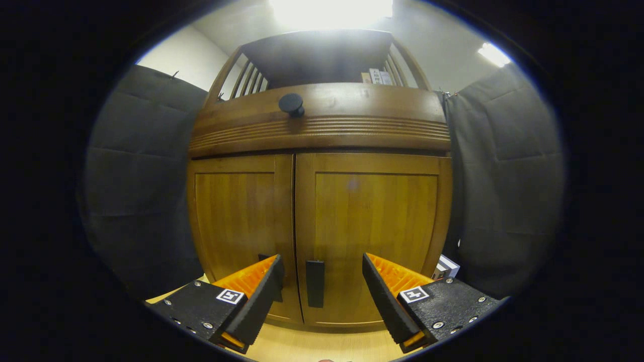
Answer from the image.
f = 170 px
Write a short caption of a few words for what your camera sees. Gripper facing a wooden cabinet
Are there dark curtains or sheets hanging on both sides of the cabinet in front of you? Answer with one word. Yes
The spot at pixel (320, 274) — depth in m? roughly 0.239 metres
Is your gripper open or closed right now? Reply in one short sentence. My gripper is open.
